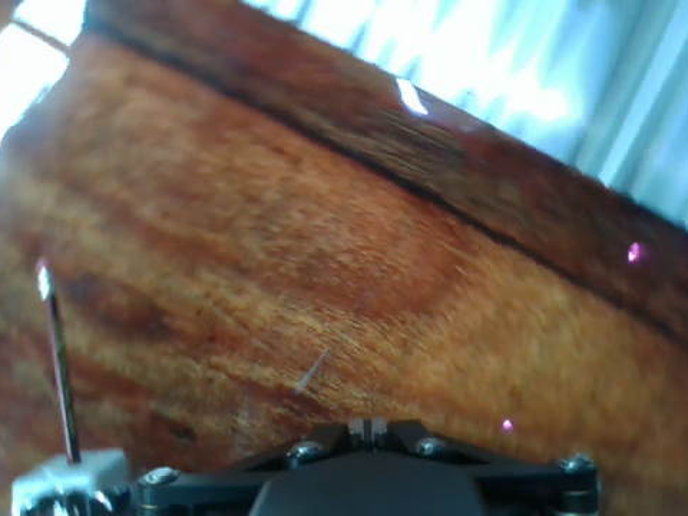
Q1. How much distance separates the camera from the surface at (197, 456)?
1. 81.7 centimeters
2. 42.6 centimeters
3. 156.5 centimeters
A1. 2

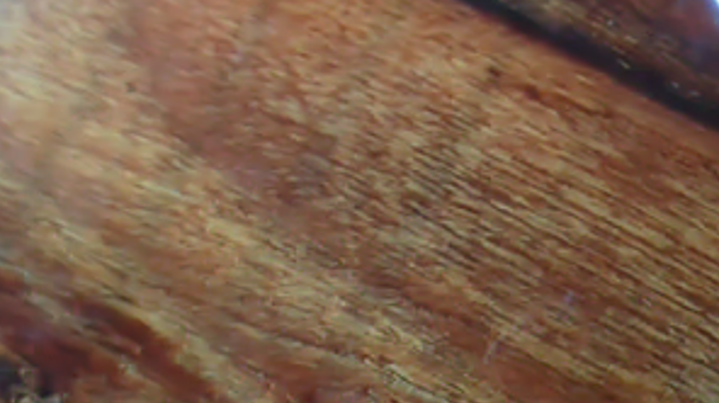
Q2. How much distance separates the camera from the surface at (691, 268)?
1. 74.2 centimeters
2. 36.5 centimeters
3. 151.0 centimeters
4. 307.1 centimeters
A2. 2

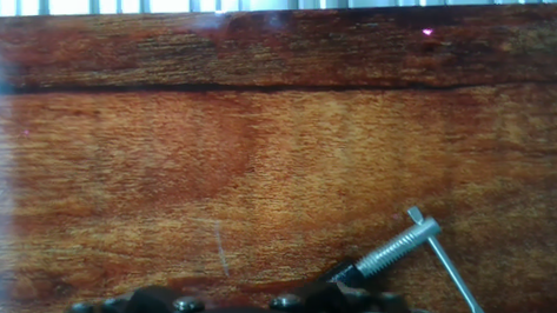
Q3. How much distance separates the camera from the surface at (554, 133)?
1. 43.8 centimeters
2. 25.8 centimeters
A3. 1

